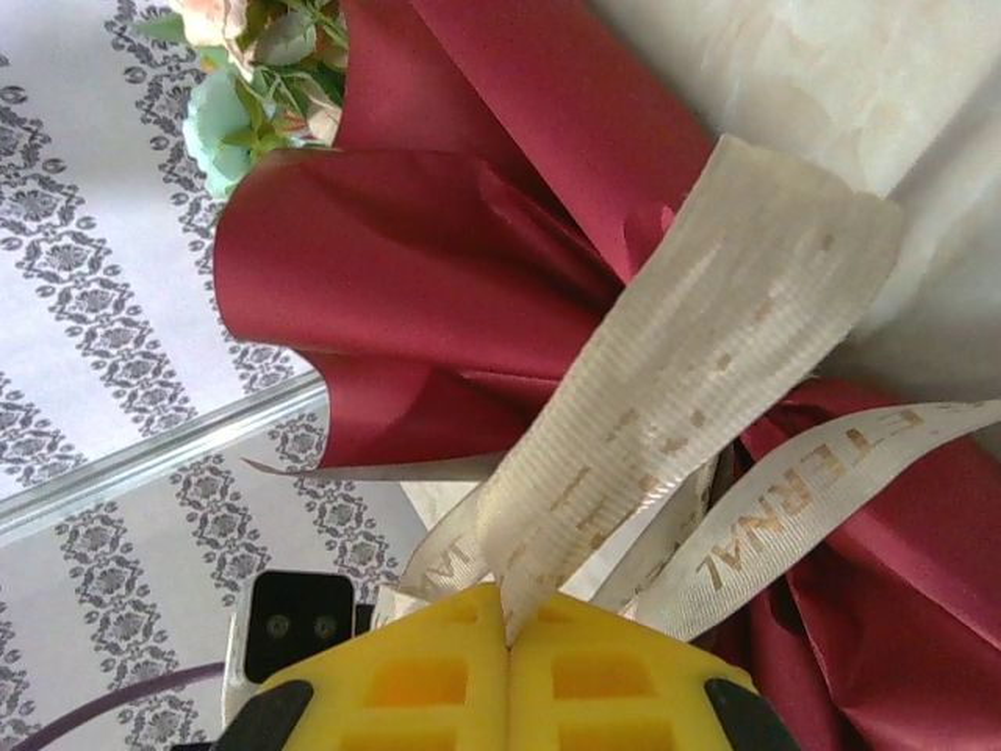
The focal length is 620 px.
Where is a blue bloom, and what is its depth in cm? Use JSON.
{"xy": [216, 113], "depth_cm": 30.8}
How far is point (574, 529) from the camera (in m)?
0.075
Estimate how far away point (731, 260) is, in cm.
6.4
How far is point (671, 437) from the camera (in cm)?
7.0
